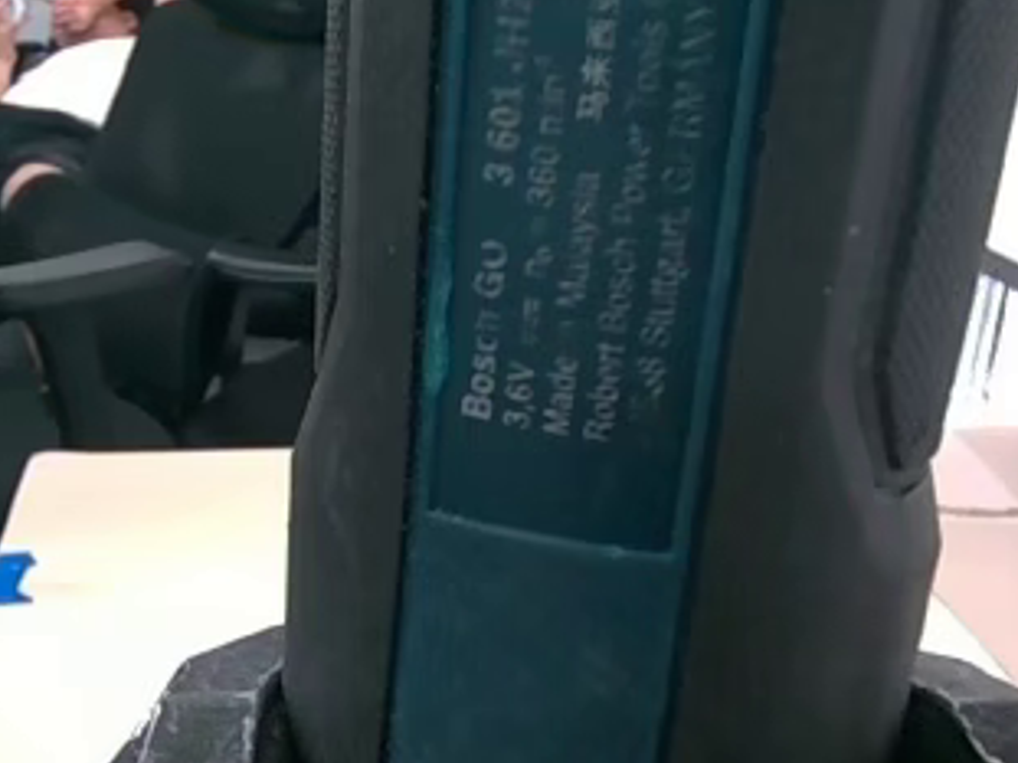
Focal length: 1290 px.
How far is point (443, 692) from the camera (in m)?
0.067
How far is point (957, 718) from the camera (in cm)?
7.4
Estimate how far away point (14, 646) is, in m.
0.486
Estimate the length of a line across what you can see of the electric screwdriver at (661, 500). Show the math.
Physical size ≈ 3.4 cm
Endpoints: (294, 474), (934, 520)
Size in the image = √((934 − 294)² + (520 − 474)²) = 642 px
